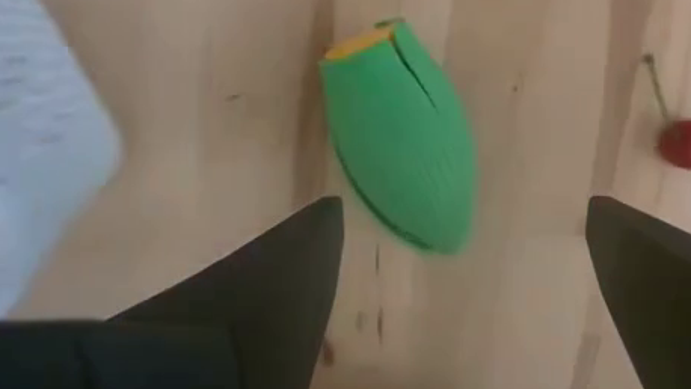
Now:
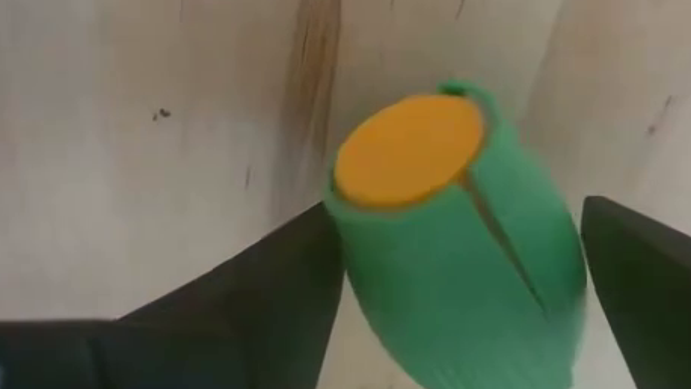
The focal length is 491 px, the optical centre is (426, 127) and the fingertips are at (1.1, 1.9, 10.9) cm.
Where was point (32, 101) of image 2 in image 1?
[161, 94]
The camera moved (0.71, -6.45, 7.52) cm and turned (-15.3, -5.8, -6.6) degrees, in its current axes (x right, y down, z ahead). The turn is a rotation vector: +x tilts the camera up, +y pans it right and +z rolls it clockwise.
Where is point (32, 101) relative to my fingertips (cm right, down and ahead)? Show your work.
In image 1: (161, 94)
Lens distortion: small
With the camera's turn undone = (161, 94) rotated by (15.3, 5.8, 6.6) degrees = (221, -67)
Shift in x = 221 - 32 = 189 px
Pixels from centre = 221 - 426 = -205 px
Depth = (focal length * move right - pixels from centre * move ahead) / shift = (491 * 0.71 - (-205) * 7.52) / 189 = (348.61 - (-1541.6)) / 189 = 1890.21 / 189 = 10.0 cm
Right of the camera = (x - centre x) * depth / focal length = (32 - 426) * 10.0 / 491 = -8.0 cm
Down from the camera = (y - centre y) * depth / focal length = (101 - 127) * 10.0 / 491 = -0.5 cm
From the fingertips = (right, down, depth) - fingertips = (-8.0, -0.5, 10.0) - (1.1, 1.9, 10.9) = (-9.1, -2.4, -0.9) cm
Is that point where the fingertips would close? no
